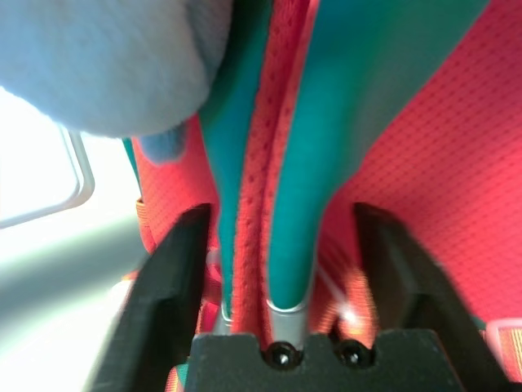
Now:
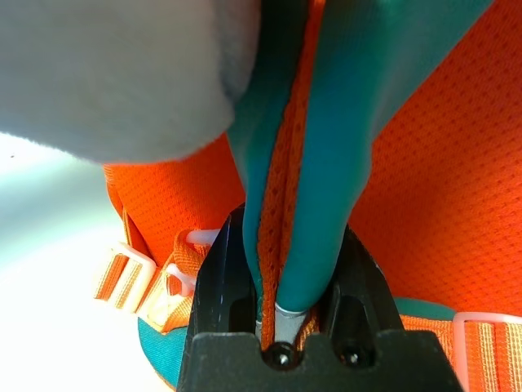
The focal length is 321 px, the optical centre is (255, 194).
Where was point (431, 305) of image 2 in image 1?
out of view
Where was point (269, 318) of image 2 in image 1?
moved
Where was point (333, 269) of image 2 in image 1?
on the gripper
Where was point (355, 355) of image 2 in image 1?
on the gripper
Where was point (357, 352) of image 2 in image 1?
on the gripper
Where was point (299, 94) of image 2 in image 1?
moved
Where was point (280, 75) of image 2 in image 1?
moved
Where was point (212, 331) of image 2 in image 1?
on the gripper
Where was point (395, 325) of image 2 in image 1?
on the gripper
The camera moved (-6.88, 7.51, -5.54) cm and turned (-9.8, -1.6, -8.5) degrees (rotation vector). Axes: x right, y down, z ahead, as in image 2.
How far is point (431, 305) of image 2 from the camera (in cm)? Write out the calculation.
Same point in image 1: out of view, so can't triangulate
Estimated depth ≈ 12.3 cm
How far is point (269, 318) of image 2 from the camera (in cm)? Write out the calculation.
Same point in image 1: it moved, so can't triangulate
Estimated depth ≈ 8.5 cm
